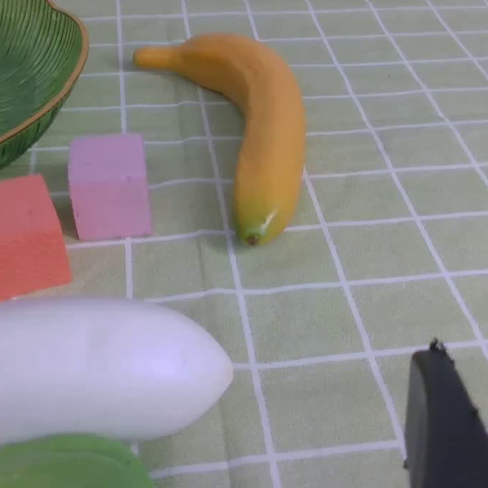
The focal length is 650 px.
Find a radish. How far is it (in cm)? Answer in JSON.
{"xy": [18, 380], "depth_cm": 19.7}
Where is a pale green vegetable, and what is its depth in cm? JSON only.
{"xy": [11, 463], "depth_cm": 19.6}
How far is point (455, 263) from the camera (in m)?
0.305
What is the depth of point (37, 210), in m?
0.267
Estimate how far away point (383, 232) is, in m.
0.320
